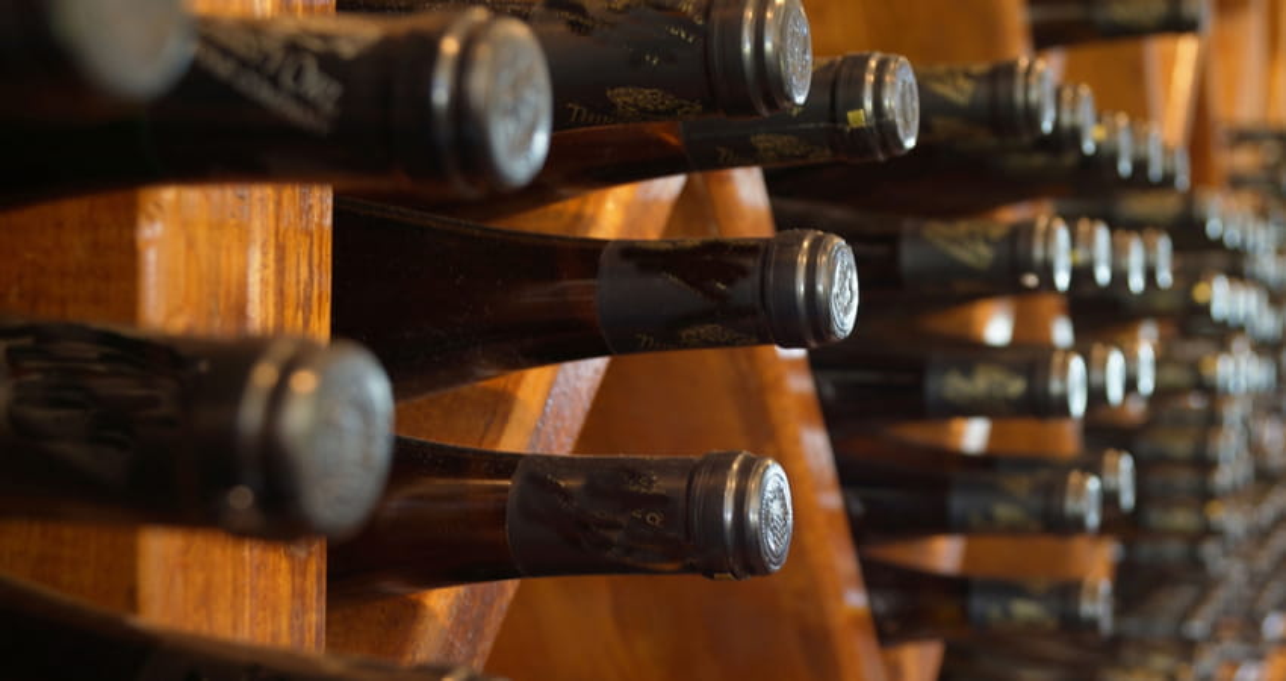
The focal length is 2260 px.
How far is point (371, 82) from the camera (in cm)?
33.6
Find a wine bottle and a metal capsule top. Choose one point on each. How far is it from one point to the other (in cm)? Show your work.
Wine bottle: at (568, 294), depth ≈ 55.5 cm
Metal capsule top: at (313, 439), depth ≈ 32.2 cm
Difference across the image ≈ 3.8 cm
Depth difference = 55.5 − 32.2 = 23.3 cm
Straight-line distance = √(difference across the image² + depth difference²) = √(3.8² + 23.3²) = 23.6 cm
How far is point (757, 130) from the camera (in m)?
0.58
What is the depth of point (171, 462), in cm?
33.2
